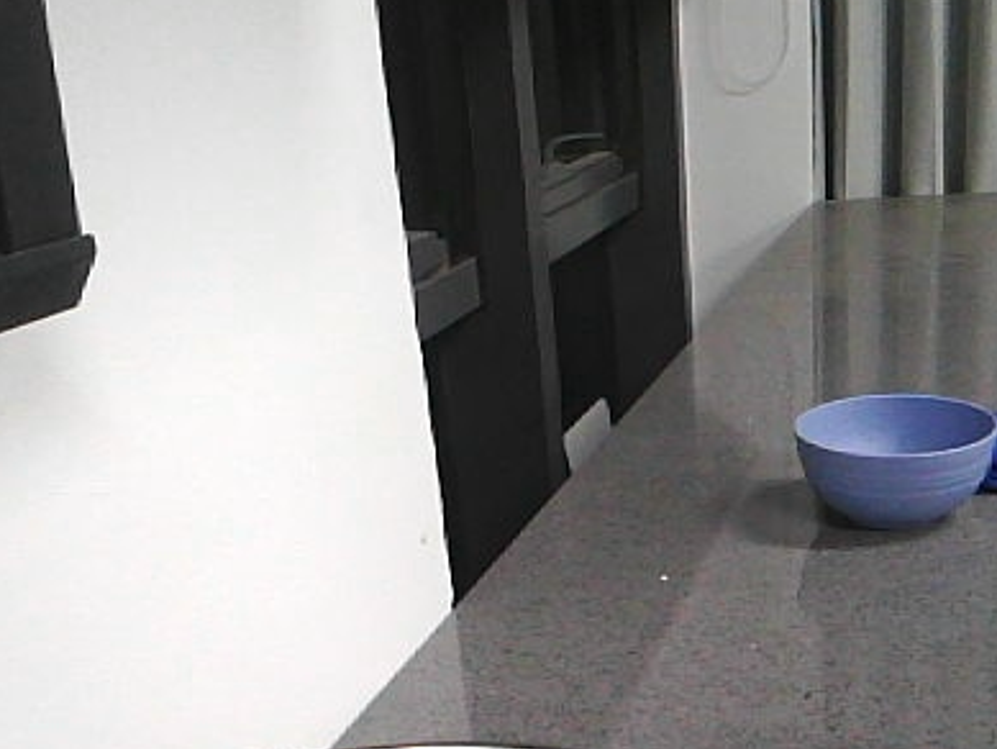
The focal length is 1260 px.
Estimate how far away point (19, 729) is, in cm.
47.9
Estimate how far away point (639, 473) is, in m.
1.078
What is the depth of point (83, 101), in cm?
49.5
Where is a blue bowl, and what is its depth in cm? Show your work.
Position in the image: (865, 480)
Endpoints: (803, 461), (990, 461)
Size in pixels = 990 - 803 = 187 px
Actual size: about 12.7 cm
Distance from the camera = focal length * actual size / size in pixels = 1260 * 12.7 / 187 = 85.6 cm
